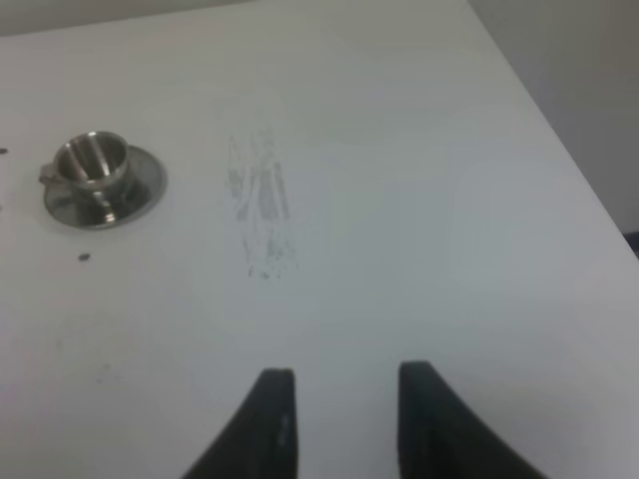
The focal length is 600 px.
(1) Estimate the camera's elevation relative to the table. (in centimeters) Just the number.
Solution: 34.5
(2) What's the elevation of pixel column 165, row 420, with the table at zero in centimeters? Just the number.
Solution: 0.0
